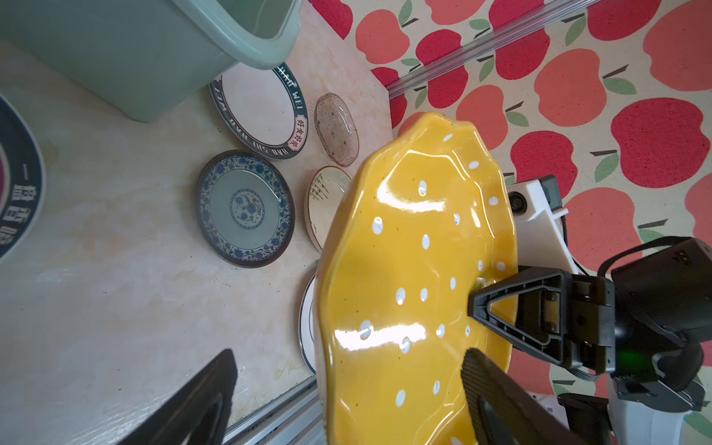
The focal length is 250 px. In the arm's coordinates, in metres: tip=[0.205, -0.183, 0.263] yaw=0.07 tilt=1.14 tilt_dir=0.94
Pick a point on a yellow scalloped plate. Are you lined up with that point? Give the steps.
Yellow scalloped plate: at (421, 241)
Spot straight below the gripper: (340, 360)
Gap right in the picture ≈ 0.057 m
Gap up in the picture ≈ 0.051 m
Picture right, in the arm's axes = (cos(yaw), sin(yaw)) = (cos(0.07), sin(0.07)) = (0.998, 0.070)
Picture up, in the arm's axes = (-sin(yaw), cos(yaw)) = (-0.070, 0.998)
Move = gap right · picture right + gap up · picture up = 0.057 · (0.998, 0.070) + 0.051 · (-0.070, 0.998) = (0.053, 0.055) m
Goal = tip + move = (0.205, -0.183) + (0.053, 0.055) = (0.258, -0.128) m
Length of the move = √(0.053² + 0.055²) = 0.076 m
Lined up (within 0.02 m)? 0.076 ≥ 0.02, so no
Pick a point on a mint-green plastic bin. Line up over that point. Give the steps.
Mint-green plastic bin: at (142, 50)
Spot straight below the gripper: (340, 360)
Gap right in the picture ≈ -0.059 m
Gap up in the picture ≈ 0.182 m
Picture right, in the arm's axes = (cos(yaw), sin(yaw)) = (cos(0.07), sin(0.07)) = (0.998, 0.070)
Picture up, in the arm's axes = (-sin(yaw), cos(yaw)) = (-0.070, 0.998)
Move = gap right · picture right + gap up · picture up = -0.059 · (0.998, 0.070) + 0.182 · (-0.070, 0.998) = (-0.072, 0.178) m
Goal = tip + move = (0.205, -0.183) + (-0.072, 0.178) = (0.133, -0.005) m
Length of the move = √((-0.072)² + 0.178²) = 0.192 m
Lined up already (within 0.02 m)? 0.192 ≥ 0.02, so no
